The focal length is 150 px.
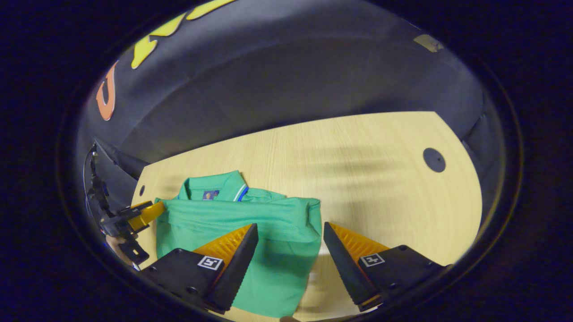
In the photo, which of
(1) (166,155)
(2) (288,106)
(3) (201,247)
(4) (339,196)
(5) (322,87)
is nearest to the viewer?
(3) (201,247)

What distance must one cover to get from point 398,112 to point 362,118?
0.348ft

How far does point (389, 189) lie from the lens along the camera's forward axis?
0.157 meters

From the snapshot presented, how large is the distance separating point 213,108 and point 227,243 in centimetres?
27.4

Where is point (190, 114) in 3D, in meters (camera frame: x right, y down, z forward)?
(-0.216, -0.128, 0.251)

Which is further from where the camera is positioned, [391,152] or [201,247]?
[391,152]

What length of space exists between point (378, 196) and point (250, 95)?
0.905 ft

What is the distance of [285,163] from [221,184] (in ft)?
0.393

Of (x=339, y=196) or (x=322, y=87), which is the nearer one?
(x=339, y=196)

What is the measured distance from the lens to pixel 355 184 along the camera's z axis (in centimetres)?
17.8

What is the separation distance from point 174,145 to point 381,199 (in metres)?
0.511

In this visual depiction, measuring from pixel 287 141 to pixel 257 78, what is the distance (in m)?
0.142

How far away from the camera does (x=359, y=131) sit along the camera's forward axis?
0.235 metres

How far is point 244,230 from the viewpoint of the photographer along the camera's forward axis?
0.127 metres

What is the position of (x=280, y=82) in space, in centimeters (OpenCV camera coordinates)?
(-1.1, -15.9, 20.7)

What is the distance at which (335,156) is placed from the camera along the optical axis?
0.216 m

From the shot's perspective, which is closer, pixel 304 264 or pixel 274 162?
pixel 304 264

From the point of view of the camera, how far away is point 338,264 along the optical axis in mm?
82

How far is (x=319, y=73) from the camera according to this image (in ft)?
0.618

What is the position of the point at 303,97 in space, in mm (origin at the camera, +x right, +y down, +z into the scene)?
(29, -139, 236)

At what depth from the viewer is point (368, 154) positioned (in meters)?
0.200

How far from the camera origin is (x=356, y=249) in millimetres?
81

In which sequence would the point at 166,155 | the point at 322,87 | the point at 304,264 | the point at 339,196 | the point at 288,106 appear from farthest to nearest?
1. the point at 166,155
2. the point at 288,106
3. the point at 322,87
4. the point at 339,196
5. the point at 304,264
